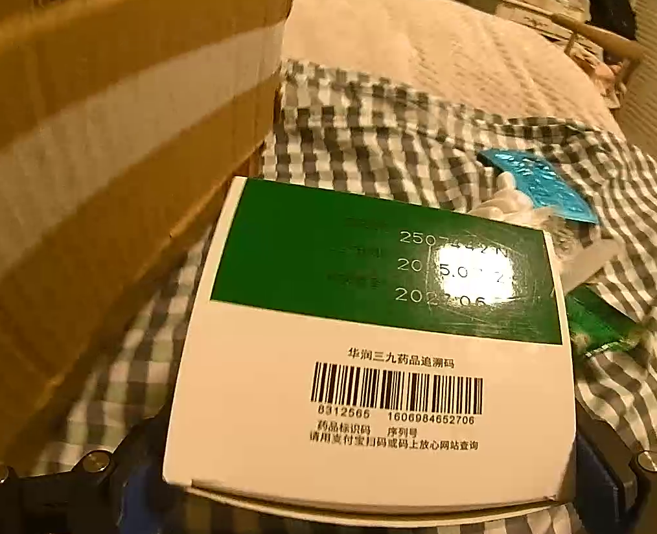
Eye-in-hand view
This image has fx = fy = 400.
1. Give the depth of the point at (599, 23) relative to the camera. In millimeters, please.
1581 mm.
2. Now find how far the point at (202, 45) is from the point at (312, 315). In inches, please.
4.2 in.
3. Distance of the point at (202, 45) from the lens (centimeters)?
12.4 cm.
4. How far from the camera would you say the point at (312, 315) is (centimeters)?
8.6 cm.
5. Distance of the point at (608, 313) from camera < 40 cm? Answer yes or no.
Yes.
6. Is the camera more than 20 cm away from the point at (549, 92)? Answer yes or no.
Yes.
